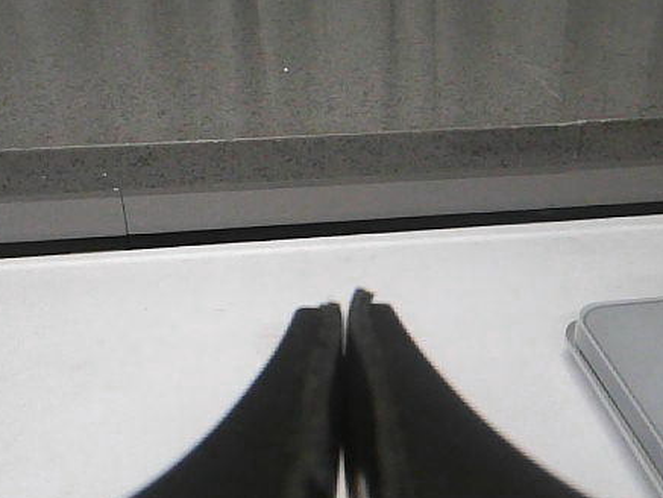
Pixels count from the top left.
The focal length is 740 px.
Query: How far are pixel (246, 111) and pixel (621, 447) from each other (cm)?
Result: 37.3
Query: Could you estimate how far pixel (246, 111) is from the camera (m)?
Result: 0.616
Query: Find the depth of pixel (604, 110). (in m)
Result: 0.614
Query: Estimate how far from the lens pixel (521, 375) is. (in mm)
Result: 490
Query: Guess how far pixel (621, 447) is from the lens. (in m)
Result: 0.440
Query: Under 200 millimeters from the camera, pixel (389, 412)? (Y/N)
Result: Y
